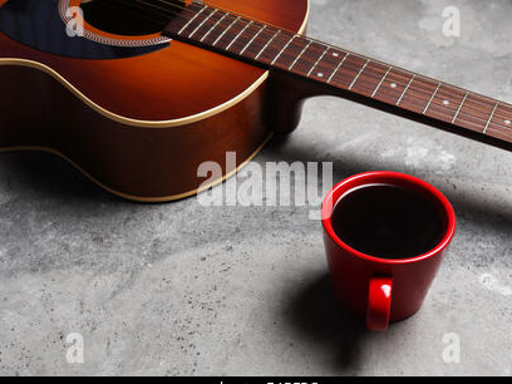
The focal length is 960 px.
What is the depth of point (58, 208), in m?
0.690
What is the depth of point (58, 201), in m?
0.695
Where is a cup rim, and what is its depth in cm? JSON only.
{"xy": [392, 176], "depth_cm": 58.6}
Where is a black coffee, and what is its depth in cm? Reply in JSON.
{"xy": [388, 221], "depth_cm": 57.1}
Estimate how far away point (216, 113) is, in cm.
65.5
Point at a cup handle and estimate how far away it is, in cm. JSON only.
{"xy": [379, 303], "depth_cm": 54.0}
